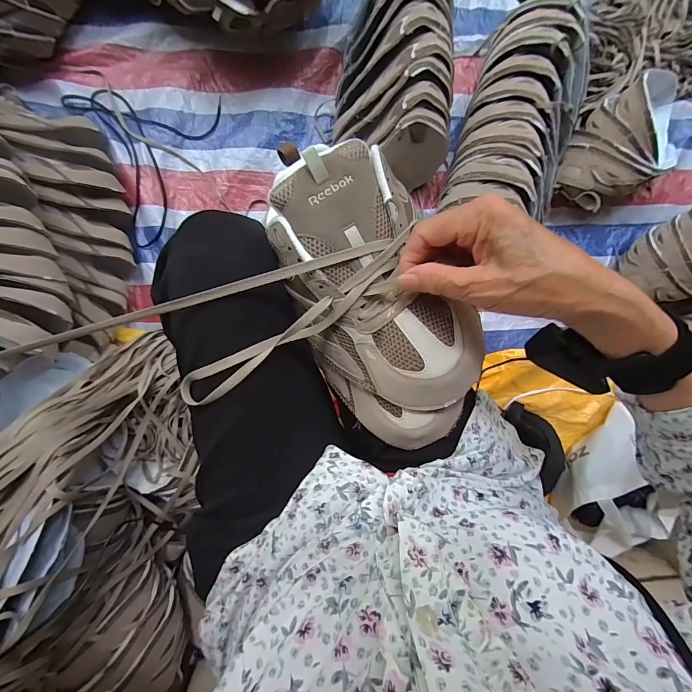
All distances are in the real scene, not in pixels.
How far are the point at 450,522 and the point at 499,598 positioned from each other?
2.24 inches

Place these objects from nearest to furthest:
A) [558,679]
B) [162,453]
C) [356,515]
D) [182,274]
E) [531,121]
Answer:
[558,679] → [356,515] → [182,274] → [162,453] → [531,121]

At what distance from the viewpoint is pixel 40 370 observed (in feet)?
1.84

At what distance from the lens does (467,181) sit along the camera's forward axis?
2.076ft

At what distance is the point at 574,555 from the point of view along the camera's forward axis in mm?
227

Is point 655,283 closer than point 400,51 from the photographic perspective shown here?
No

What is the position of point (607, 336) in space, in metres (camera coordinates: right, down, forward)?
(0.164, -0.006, 0.212)

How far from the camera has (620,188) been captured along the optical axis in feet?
2.22

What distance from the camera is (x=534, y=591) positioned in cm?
19.4

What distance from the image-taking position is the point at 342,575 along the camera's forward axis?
224 millimetres

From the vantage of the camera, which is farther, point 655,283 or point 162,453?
point 655,283

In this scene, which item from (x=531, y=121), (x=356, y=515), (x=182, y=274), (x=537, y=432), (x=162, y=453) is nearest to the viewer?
(x=356, y=515)

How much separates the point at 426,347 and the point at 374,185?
0.444 feet

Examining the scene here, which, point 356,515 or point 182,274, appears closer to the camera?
point 356,515

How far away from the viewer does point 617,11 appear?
29.12 inches

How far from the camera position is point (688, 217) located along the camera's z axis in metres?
0.69

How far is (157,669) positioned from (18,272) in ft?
1.97

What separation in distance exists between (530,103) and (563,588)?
74.3 centimetres

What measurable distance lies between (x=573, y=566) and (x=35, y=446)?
1.753 ft

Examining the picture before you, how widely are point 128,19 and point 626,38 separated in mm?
1062

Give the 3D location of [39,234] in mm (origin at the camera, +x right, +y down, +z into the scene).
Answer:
(-464, -169, 512)

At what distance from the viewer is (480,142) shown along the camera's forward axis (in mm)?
635

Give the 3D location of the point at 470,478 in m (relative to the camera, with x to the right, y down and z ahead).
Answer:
(0.118, 0.126, 0.321)
